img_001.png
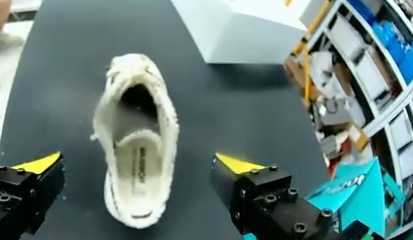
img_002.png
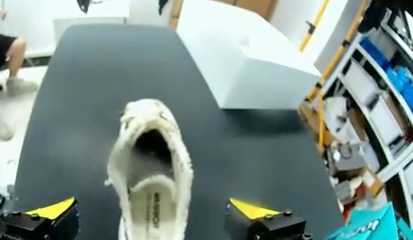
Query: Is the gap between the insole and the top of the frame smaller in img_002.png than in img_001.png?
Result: no
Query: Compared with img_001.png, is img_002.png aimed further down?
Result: no
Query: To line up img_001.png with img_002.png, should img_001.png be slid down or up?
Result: down
